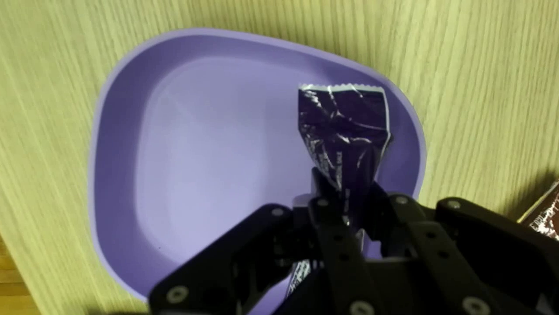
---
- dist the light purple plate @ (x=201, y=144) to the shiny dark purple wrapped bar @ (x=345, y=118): 10 cm
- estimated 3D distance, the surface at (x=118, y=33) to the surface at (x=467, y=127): 22 cm
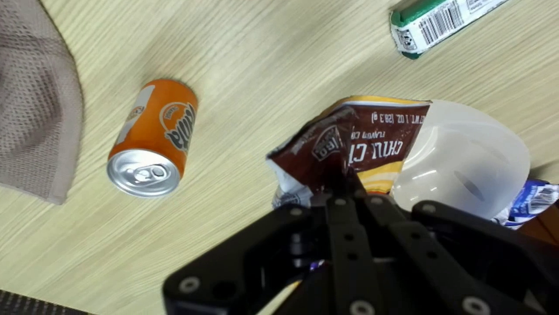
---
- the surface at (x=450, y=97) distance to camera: 34 cm
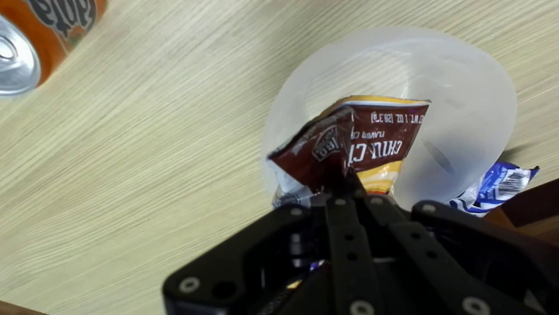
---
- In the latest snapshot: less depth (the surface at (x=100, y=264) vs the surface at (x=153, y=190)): the surface at (x=153, y=190)
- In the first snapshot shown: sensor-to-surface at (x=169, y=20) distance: 18 cm
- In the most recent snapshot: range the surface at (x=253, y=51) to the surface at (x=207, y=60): 4 cm
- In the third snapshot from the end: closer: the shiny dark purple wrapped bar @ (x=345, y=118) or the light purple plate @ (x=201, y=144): the shiny dark purple wrapped bar
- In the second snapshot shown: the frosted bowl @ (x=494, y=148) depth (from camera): 32 cm
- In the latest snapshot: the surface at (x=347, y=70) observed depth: 30 cm
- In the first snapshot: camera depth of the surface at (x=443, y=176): 21 cm
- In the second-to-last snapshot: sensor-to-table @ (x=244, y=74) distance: 31 cm
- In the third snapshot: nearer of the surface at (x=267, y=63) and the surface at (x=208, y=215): the surface at (x=267, y=63)
